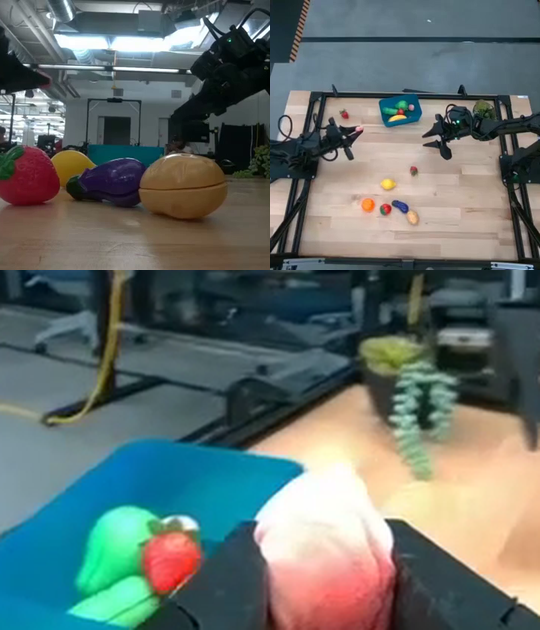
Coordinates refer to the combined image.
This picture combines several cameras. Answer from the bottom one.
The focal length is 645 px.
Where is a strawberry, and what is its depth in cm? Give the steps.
Location: (171, 555)
Opposite edges: (146, 574), (195, 540)
Size in the image = sqrt((195 - 146)^2 + (574 - 540)^2) = 60 px
Real size: about 3.2 cm
Distance = focal length * real size / size in the image = 645 * 3.2 / 60 = 34.4 cm
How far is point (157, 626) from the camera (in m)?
0.070
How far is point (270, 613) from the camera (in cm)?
9.2
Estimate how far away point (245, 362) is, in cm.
372.8
